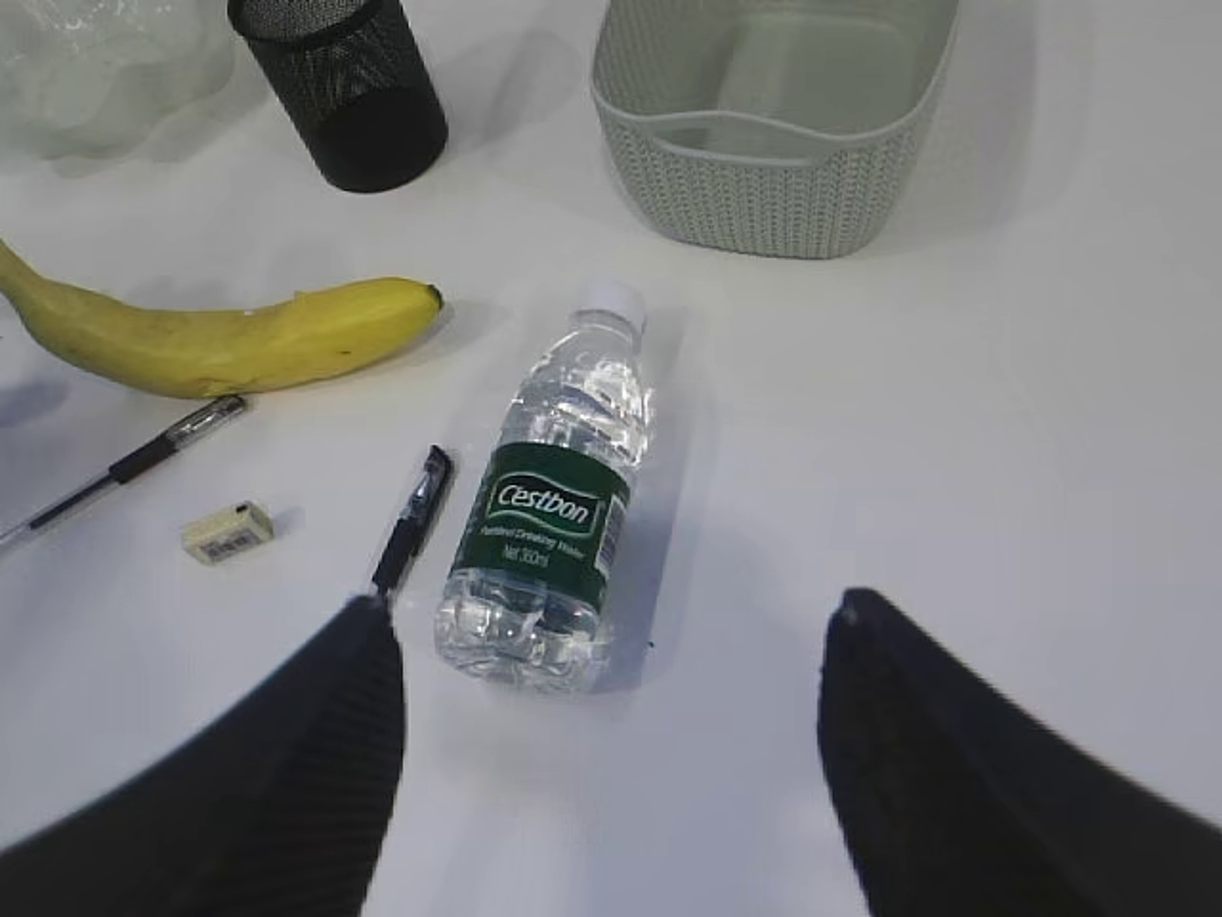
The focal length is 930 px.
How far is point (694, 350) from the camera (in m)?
0.443
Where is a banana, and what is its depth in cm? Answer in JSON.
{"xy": [329, 333], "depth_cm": 43.9}
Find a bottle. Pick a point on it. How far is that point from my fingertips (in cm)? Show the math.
Where the fingertips would meet: at (605, 619), depth ≈ 12.1 cm
Bottle: at (516, 621), depth ≈ 33.3 cm
Forward = object depth − fingertip depth = 33.3 − 12.1 = 21.2 cm
Right of the fingertips ≈ -3.4 cm
Down from the fingertips ≈ 4.5 cm
Distance = √(forward² + right² + down²) = √(21.2² + (-3.4)² + 4.5²) = 21.9 cm
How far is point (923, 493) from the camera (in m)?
0.387
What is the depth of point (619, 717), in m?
0.362
